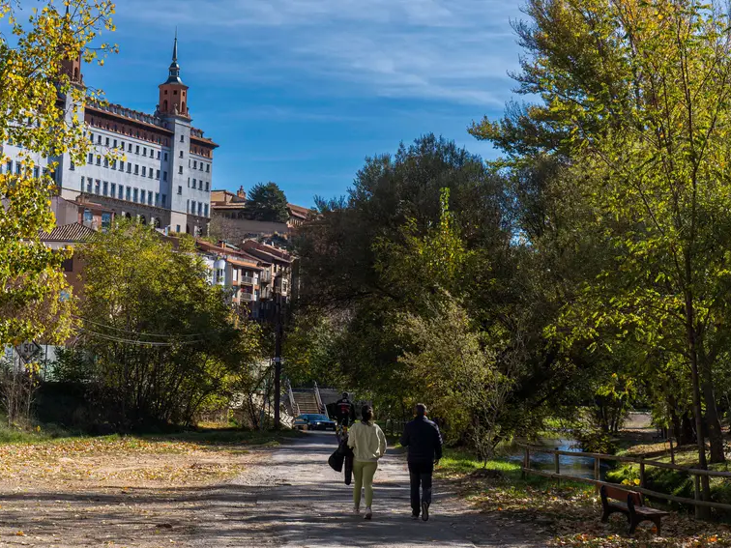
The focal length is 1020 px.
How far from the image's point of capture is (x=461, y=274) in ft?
113

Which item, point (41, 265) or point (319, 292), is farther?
point (319, 292)

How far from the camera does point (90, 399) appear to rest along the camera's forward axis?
47.2m

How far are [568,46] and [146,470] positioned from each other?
18621 mm

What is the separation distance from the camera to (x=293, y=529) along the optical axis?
13.5 metres

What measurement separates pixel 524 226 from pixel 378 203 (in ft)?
22.4

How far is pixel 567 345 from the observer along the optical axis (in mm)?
19471

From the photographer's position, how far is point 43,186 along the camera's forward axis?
57.1 ft

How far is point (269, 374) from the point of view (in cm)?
5291

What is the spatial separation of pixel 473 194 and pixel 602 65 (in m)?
19.8

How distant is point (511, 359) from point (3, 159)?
657 inches

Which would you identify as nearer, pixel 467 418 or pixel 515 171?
pixel 467 418

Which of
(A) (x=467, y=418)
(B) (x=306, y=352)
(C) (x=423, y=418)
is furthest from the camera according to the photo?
(B) (x=306, y=352)

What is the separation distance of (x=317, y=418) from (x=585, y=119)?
52.7 m

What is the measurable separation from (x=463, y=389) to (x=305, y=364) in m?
23.6

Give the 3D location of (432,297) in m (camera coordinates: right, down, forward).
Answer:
(2.25, 0.78, 34.22)

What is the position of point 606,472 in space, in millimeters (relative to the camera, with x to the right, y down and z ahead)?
(7732, 6354, 32785)

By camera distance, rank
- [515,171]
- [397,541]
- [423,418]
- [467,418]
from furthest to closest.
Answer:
[515,171] → [467,418] → [423,418] → [397,541]

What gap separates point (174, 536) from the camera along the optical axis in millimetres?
12410

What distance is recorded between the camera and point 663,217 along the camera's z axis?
16.5 m

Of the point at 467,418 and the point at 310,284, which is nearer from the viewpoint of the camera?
the point at 467,418

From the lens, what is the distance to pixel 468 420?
2774 cm

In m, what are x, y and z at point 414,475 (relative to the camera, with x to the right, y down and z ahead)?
(0.72, 2.95, 14.98)
